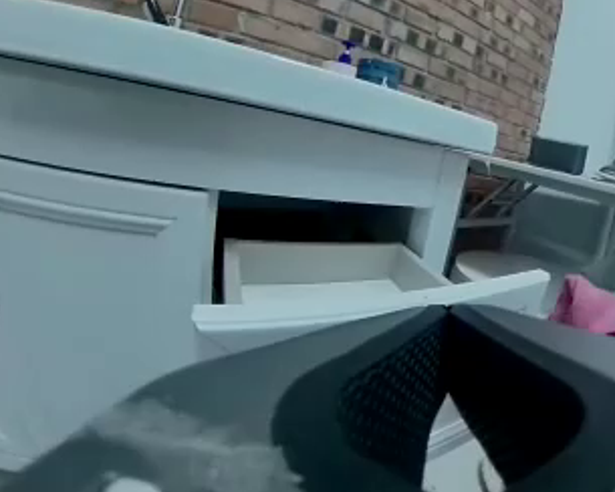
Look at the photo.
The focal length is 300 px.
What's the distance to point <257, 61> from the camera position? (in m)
0.260 m.
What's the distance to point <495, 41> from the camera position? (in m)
0.757 m.
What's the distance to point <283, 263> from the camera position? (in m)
0.433 m.
